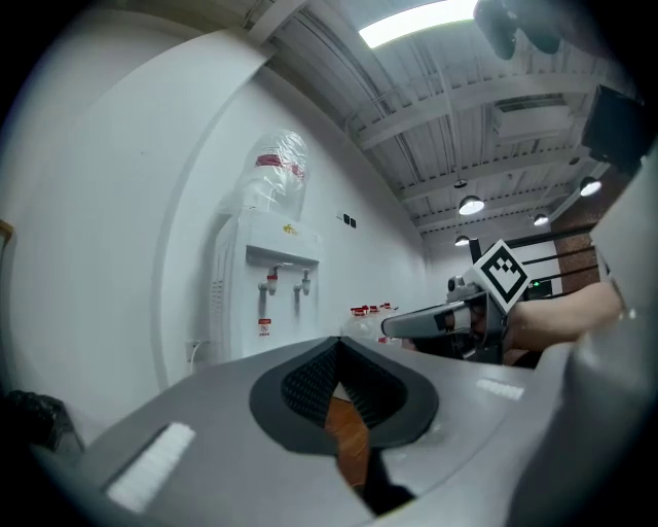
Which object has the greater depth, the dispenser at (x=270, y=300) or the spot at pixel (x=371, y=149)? the spot at pixel (x=371, y=149)
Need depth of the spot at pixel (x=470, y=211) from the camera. 2.16 metres
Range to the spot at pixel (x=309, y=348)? 0.09 metres
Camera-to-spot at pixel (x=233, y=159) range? 0.71 metres
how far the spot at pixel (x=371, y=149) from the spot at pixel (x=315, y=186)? 1.72 metres
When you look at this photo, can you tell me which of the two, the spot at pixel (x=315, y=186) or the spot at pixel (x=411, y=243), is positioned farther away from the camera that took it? the spot at pixel (x=411, y=243)
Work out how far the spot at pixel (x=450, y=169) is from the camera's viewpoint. 2.30 metres
